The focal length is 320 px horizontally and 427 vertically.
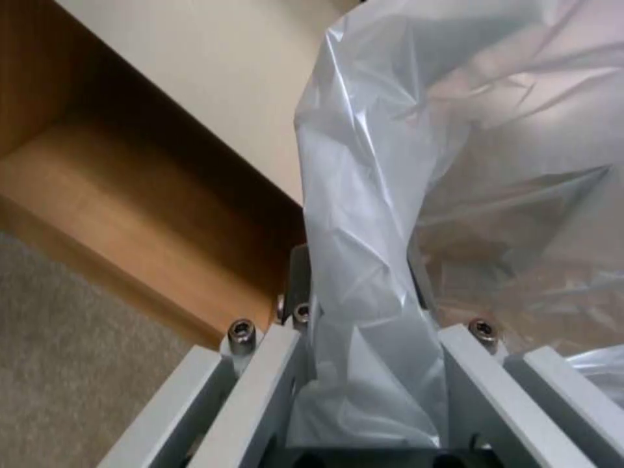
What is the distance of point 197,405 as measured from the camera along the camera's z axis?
0.246 feet

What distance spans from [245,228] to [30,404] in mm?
334

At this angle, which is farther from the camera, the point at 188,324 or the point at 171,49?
the point at 188,324

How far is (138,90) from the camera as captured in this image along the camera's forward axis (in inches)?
22.63

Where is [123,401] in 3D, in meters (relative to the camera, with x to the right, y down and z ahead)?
(-0.244, 0.161, 0.406)

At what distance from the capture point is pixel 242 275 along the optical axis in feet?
1.713

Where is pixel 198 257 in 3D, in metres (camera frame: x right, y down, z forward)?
(-0.175, 0.026, 0.487)

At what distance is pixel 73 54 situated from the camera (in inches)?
16.56

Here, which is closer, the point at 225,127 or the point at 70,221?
the point at 225,127

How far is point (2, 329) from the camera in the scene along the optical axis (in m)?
0.366

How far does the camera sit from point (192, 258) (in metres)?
0.482

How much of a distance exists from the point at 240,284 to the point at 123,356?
6.91 inches

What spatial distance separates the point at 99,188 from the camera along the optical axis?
0.443 m

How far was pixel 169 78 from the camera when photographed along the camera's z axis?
0.266 m

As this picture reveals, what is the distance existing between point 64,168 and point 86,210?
57 millimetres

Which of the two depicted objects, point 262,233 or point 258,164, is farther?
point 262,233

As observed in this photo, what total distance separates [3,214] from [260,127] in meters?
0.359
